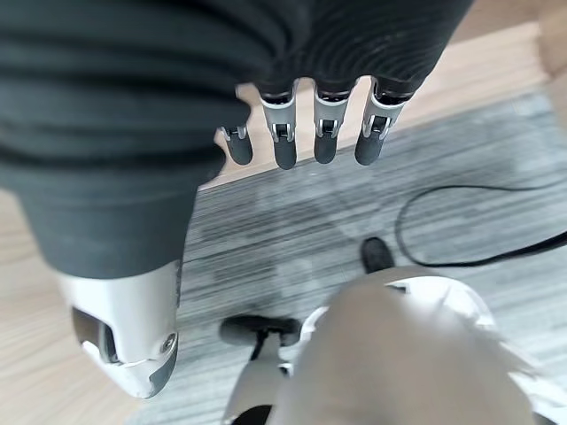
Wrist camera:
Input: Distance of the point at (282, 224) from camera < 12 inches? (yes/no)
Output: no
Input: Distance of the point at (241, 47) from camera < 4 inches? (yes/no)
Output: yes
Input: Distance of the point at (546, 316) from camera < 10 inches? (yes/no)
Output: no
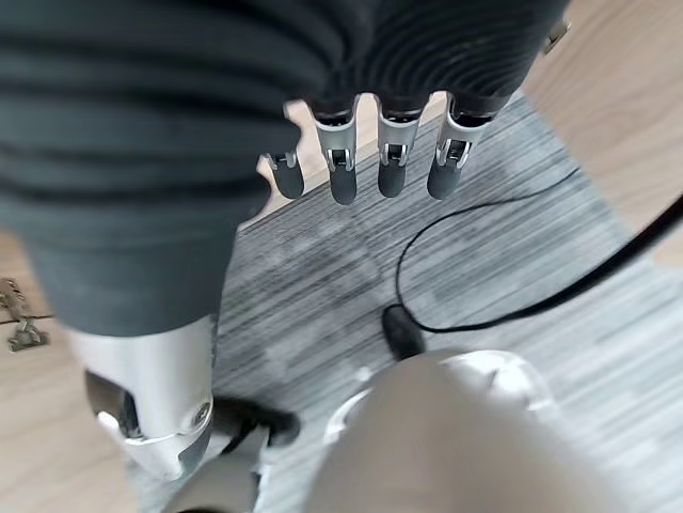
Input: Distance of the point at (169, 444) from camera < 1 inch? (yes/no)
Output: no
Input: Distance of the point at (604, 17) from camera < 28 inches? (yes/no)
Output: yes
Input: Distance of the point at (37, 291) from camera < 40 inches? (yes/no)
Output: yes
